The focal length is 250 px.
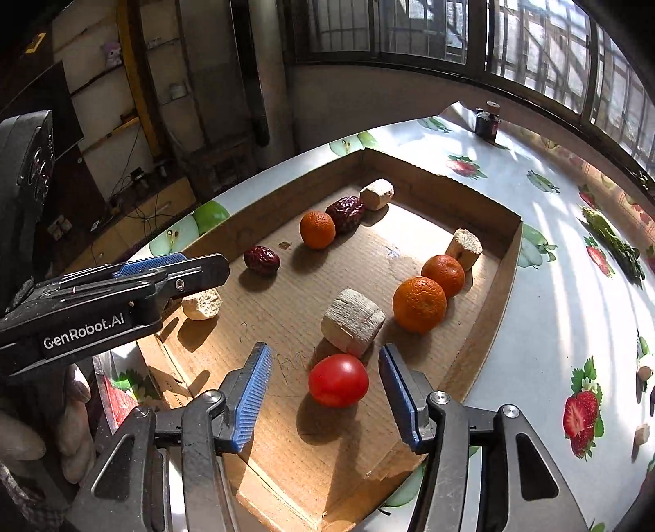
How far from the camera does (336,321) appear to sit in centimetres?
13.8

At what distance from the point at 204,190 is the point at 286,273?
149.7 cm

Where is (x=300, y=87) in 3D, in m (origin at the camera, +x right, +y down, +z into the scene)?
(-0.168, -1.426, 1.423)

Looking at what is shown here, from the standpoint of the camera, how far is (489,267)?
19.3cm

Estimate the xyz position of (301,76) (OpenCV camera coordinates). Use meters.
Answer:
(-0.159, -1.482, 1.350)

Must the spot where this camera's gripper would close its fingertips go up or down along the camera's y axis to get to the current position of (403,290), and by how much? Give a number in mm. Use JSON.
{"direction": "up", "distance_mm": 32}

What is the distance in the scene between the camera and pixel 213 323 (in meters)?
0.176

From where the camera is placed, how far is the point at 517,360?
0.140 m

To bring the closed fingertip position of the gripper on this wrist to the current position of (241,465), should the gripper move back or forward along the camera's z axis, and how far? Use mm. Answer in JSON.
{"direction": "back", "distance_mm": 21}

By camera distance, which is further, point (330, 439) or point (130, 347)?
point (130, 347)

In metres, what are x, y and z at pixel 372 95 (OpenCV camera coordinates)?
(0.289, -1.101, 1.163)

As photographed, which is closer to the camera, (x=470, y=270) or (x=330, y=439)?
(x=330, y=439)

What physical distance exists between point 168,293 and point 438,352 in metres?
0.162

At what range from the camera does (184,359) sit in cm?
15.8

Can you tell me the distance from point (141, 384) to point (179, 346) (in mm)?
46

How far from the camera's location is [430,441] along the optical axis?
0.061 m

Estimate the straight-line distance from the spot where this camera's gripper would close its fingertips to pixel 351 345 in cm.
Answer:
1.6

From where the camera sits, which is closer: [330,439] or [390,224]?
[330,439]

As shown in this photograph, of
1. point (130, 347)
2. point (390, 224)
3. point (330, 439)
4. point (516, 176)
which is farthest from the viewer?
point (516, 176)

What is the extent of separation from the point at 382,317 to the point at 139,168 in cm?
184.8

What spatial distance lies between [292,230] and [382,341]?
134 millimetres

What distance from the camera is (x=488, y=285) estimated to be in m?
0.181

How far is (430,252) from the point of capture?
0.204m

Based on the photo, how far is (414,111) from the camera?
106.6cm

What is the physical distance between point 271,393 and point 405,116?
1.484 metres

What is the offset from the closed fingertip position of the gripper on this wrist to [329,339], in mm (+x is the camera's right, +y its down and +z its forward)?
(2, -3, 17)

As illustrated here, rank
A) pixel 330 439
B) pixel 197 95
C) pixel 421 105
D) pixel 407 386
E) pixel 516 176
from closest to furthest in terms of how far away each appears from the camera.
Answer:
pixel 407 386
pixel 330 439
pixel 516 176
pixel 421 105
pixel 197 95
